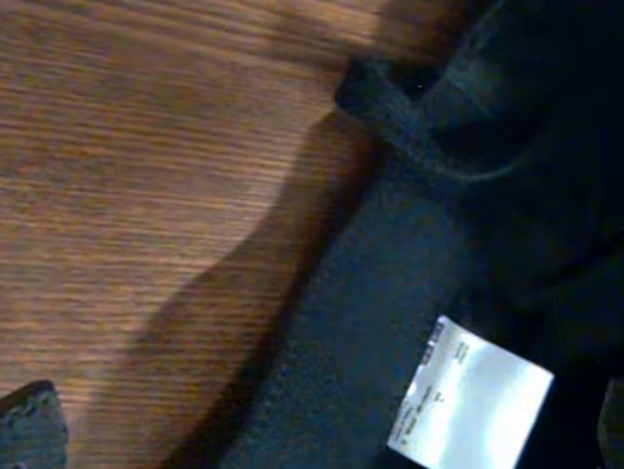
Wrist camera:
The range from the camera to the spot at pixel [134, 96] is 11.3 centimeters.
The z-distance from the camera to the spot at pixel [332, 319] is 12.3 centimeters.
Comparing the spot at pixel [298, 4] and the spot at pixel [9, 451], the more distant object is the spot at pixel [298, 4].
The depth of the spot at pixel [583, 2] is 11.2 centimeters.
